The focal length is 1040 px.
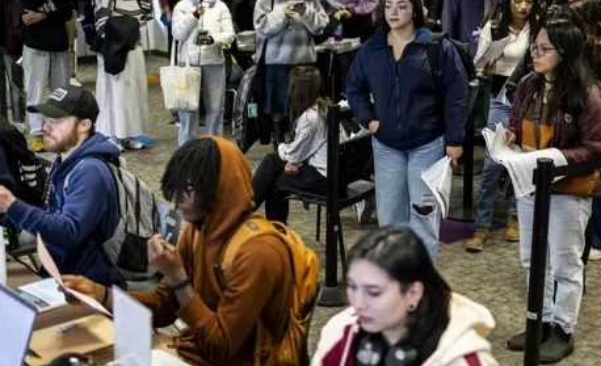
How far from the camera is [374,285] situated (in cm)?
224

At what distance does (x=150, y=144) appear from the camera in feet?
27.7

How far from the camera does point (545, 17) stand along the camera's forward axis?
5.24m

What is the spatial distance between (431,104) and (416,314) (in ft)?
8.80

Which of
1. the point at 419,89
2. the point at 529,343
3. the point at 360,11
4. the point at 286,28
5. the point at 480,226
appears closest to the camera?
the point at 529,343

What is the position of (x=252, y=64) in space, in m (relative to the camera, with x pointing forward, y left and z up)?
(8.32, 0.38, 0.94)

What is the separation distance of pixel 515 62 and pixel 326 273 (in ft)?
5.99

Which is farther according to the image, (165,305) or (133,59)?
(133,59)

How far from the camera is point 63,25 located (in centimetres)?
837

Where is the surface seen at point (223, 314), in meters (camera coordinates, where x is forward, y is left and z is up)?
(2.84, 0.21, -0.36)

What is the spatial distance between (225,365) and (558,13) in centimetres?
237

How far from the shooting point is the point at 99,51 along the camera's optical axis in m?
7.91

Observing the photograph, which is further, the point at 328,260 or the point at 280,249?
the point at 328,260

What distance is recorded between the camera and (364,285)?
2.26m

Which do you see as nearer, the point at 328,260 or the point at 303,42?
the point at 328,260

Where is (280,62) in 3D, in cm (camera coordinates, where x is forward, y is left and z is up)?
(757, 15, 88)

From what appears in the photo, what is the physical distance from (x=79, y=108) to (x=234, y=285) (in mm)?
1225

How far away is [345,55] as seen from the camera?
28.5ft

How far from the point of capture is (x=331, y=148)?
491cm

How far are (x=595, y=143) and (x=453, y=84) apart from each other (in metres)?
0.91

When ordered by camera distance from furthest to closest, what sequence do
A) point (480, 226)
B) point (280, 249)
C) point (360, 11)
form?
point (360, 11), point (480, 226), point (280, 249)

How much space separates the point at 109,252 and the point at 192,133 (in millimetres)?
4132

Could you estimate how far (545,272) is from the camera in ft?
13.5
